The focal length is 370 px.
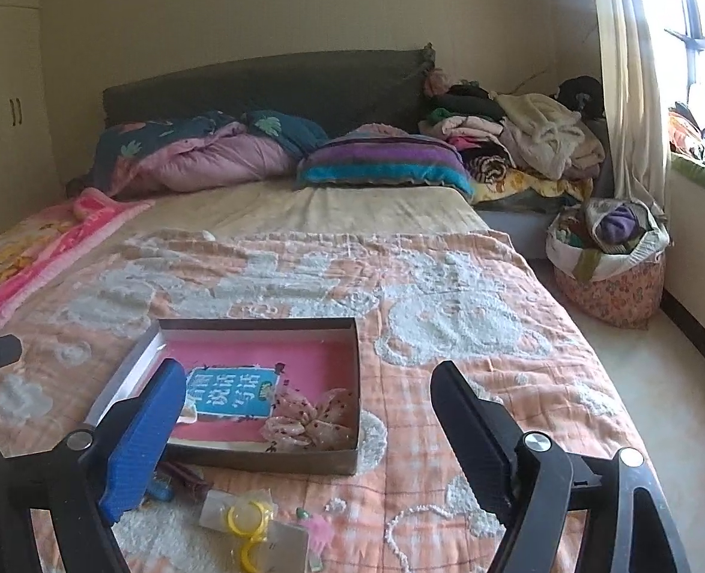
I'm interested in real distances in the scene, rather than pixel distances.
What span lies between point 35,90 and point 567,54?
12.519ft

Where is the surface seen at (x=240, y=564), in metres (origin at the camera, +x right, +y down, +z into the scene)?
(-0.085, 0.238, 0.237)

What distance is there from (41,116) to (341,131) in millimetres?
2421

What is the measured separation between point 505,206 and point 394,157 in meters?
0.650

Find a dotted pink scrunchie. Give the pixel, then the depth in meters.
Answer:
(307, 419), 0.364 meters

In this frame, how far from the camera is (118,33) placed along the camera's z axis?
1.760 metres

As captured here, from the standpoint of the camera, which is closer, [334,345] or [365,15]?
[334,345]

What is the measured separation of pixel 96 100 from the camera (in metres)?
1.974

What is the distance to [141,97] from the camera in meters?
1.899

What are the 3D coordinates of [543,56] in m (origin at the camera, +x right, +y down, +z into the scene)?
(1.288, -1.440, 1.804)

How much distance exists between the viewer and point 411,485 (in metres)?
0.317

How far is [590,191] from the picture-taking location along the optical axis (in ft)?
4.880

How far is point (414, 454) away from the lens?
0.347m

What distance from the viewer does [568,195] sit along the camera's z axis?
5.009 ft

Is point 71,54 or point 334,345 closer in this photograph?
point 334,345

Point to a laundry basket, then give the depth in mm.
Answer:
[611,260], 1162 mm

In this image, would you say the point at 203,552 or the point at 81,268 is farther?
the point at 81,268

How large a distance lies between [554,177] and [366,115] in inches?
43.00

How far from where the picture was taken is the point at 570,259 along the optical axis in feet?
4.308
